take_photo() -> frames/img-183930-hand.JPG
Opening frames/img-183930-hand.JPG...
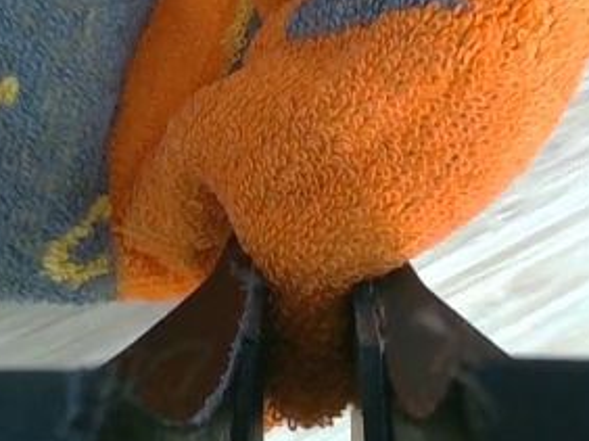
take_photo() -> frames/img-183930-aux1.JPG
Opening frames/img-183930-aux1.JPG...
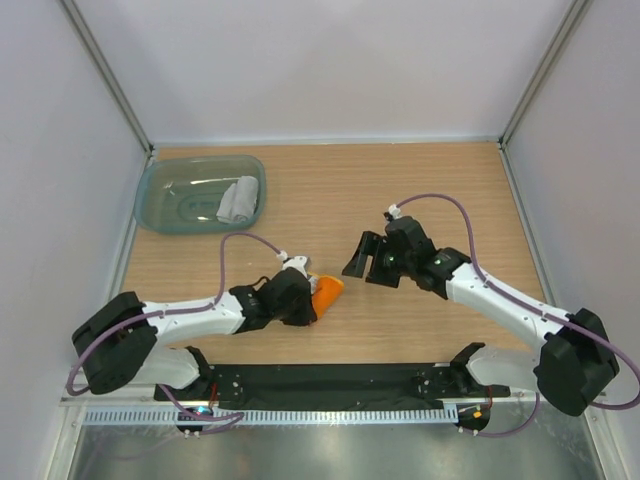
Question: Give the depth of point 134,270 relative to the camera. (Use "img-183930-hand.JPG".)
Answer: The photo places point 134,270 at a depth of 14 centimetres.

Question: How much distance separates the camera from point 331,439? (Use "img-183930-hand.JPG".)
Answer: The depth of point 331,439 is 20 centimetres.

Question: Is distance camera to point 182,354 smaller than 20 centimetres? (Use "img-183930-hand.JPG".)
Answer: yes

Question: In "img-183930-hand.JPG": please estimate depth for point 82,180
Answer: The estimated depth of point 82,180 from the camera is 13 centimetres.

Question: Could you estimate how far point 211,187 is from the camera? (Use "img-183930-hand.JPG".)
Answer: Along the camera's viewing axis, point 211,187 is 12 centimetres out.

